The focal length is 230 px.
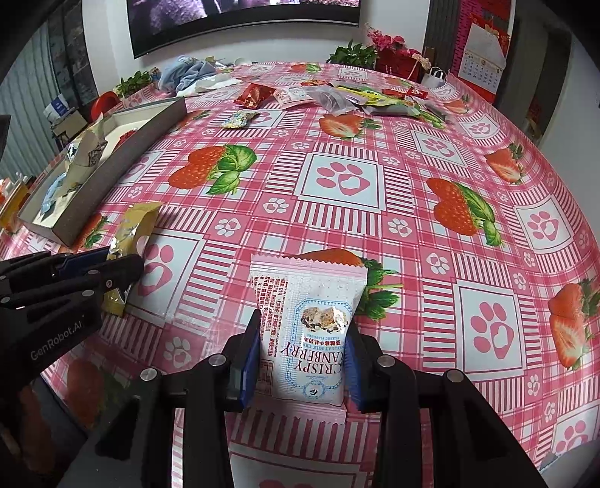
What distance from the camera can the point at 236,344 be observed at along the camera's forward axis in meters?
0.089

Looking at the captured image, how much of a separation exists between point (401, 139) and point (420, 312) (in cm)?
22.6

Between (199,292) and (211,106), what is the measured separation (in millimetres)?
343

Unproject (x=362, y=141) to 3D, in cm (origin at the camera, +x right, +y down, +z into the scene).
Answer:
(7.2, -12.1, 24.7)

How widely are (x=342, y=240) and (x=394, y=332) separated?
0.070 metres

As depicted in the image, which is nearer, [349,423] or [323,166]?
[349,423]

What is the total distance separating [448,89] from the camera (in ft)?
1.422

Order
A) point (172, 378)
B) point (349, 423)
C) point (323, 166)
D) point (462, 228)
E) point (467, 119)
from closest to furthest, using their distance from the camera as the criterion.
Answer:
point (172, 378)
point (349, 423)
point (462, 228)
point (323, 166)
point (467, 119)

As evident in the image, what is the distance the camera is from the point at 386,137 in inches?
10.11

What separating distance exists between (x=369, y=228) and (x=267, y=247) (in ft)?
0.246

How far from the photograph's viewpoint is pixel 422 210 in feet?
0.591

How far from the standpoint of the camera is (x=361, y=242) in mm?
158

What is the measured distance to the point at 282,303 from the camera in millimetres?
104

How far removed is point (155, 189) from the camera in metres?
0.197

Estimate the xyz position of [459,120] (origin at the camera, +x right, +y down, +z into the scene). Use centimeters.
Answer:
(31.5, -25.0, 33.6)

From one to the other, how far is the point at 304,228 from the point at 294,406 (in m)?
0.115

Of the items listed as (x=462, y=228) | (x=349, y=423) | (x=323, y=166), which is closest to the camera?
(x=349, y=423)

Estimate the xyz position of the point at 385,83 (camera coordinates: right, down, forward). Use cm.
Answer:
(20.9, -40.4, 45.2)

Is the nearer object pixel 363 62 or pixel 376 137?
pixel 376 137

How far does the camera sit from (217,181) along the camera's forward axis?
19.9cm

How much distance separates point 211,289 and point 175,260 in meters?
0.039

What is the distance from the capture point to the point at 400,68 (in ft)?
3.577

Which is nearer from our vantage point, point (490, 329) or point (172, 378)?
point (172, 378)
